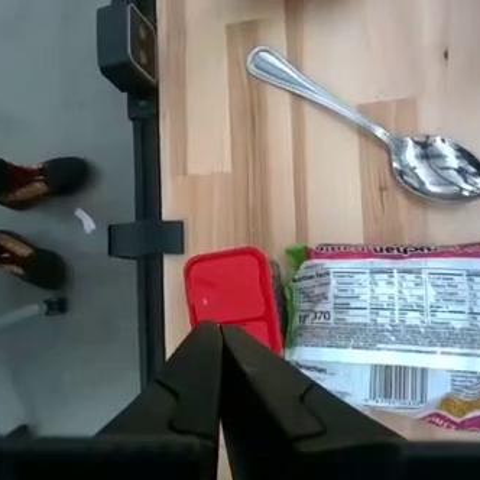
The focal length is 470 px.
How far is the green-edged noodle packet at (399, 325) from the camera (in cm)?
27.1
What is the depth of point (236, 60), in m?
0.344
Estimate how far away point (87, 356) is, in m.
1.275
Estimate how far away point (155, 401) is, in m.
0.067
